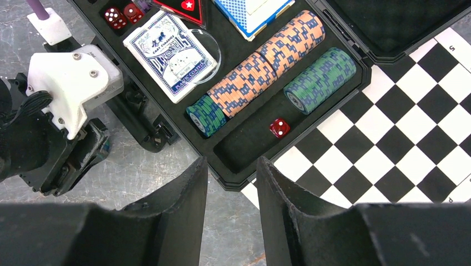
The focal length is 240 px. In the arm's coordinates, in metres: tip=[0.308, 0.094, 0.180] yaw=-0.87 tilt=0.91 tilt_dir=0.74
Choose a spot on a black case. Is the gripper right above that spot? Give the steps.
Black case: pixel (401, 23)
Going straight down, the gripper lands at: (240, 150)
Offset right in the picture ~ 0.168 m
Offset up in the picture ~ 0.131 m
Picture right, in the arm's axes = (cos(yaw), sin(yaw)) = (cos(-0.87), sin(-0.87)) = (0.645, -0.764)
Picture up, in the arm's axes = (-sin(yaw), cos(yaw)) = (0.764, 0.645)
Move = offset right * picture right + offset up * picture up = 0.168 * (0.645, -0.764) + 0.131 * (0.764, 0.645) = (0.208, -0.044) m
New position = tip + move = (0.308, 0.094) + (0.208, -0.044) = (0.516, 0.050) m
Distance to move = sqrt(0.208**2 + (-0.044)**2) = 0.213 m
Lined up (within 0.02 m)? 0.213 >= 0.02, so no
